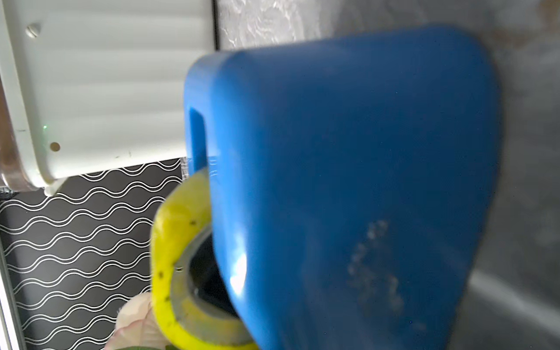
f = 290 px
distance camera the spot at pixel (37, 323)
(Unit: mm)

608 millimeters

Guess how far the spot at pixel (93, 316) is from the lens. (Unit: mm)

660 millimeters

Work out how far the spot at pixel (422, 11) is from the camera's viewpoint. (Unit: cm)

6.4 centimeters

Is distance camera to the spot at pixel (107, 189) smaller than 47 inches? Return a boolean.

true

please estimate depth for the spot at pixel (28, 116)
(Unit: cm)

16.1 centimeters

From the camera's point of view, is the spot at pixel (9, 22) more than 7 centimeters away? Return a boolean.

true

